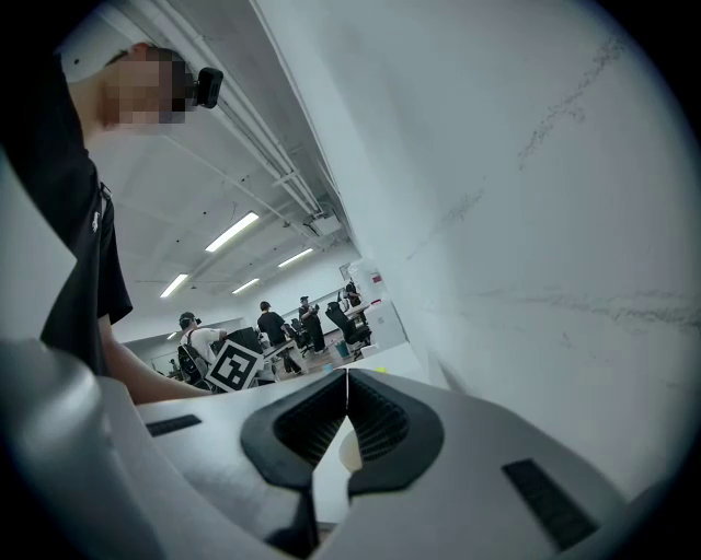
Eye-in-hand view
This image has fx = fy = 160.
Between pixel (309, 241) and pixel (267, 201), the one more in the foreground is pixel (267, 201).
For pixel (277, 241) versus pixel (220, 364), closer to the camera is pixel (220, 364).
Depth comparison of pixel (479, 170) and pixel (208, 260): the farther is pixel (208, 260).
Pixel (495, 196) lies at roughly 0.10m from the camera.
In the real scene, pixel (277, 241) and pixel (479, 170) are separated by 4.83m, point to point.
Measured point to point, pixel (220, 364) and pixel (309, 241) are 4.66m apart.
